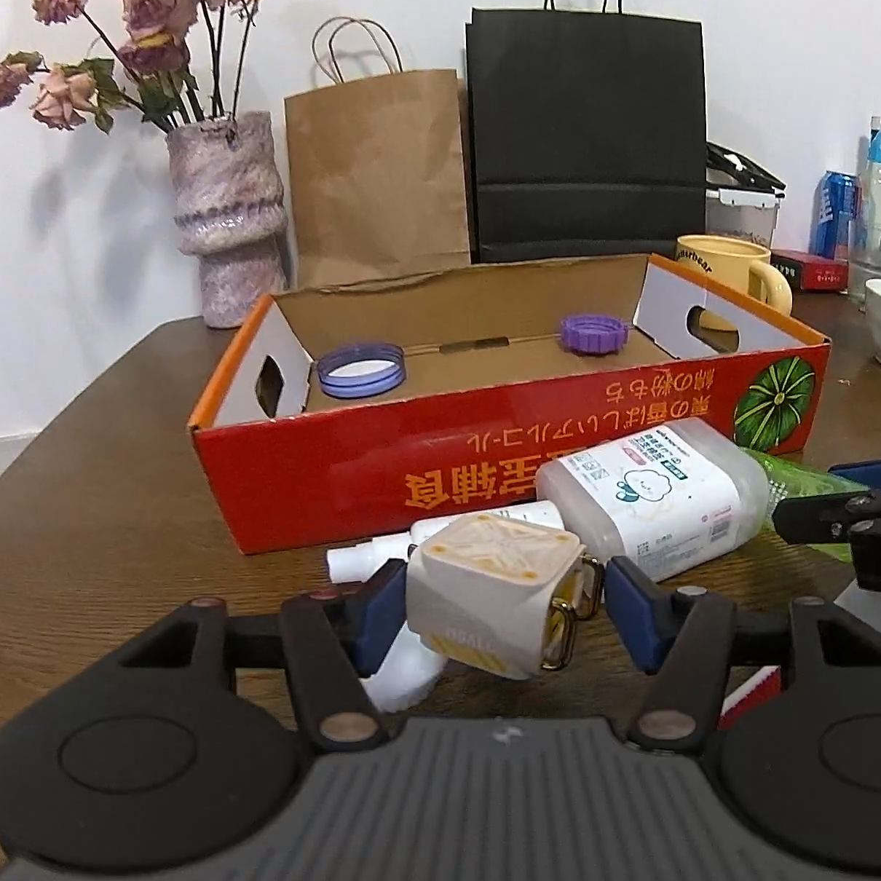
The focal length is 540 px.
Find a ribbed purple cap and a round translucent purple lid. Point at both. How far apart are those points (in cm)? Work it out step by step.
Ribbed purple cap: pixel (595, 332), depth ~ 41.1 cm
Round translucent purple lid: pixel (360, 370), depth ~ 38.9 cm
Gap across the image ~ 17.9 cm
Depth gap = 41.1 - 38.9 = 2.2 cm
Total distance = sqrt(gap across the image**2 + depth gap**2) = sqrt(17.9**2 + 2.2**2) = 18.0 cm
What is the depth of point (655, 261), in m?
0.436
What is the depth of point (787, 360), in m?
0.255
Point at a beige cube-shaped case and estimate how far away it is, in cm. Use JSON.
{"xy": [499, 596], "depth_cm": 13.0}
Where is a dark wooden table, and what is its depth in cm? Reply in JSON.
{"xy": [76, 518], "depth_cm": 25.3}
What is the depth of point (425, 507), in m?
0.241
